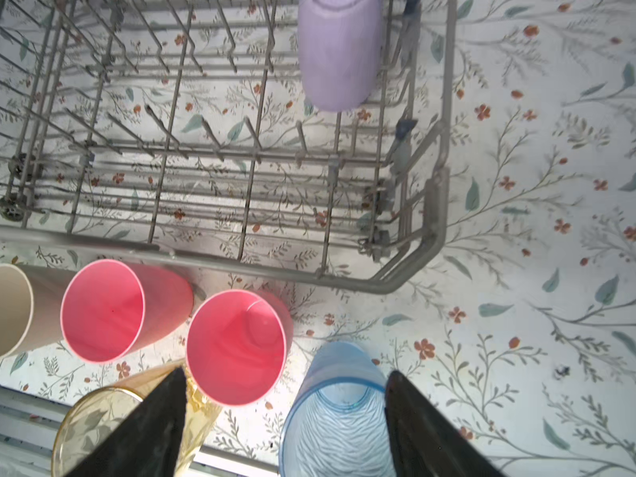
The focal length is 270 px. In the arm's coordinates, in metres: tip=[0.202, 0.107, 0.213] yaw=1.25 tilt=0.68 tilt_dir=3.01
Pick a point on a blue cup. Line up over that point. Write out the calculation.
Blue cup: pixel (334, 412)
Spot straight below the gripper: (318, 324)
Error right in the image ≈ 0.015 m
Error up in the image ≈ -0.080 m
Image right, in the arm's axes = (cos(yaw), sin(yaw)) = (cos(1.25), sin(1.25)) = (0.315, 0.949)
Image up, in the arm's axes = (-sin(yaw), cos(yaw)) = (-0.949, 0.315)
Move = error right · image right + error up · image up = 0.015 · (0.315, 0.949) + (-0.080) · (-0.949, 0.315) = (0.081, -0.011) m
Target = tip + move = (0.202, 0.107) + (0.081, -0.011) = (0.283, 0.096) m
Length of the move = √(0.081² + (-0.011)²) = 0.082 m
Lined up to begin with (within 0.02 m)? 0.082 ≥ 0.02, so no
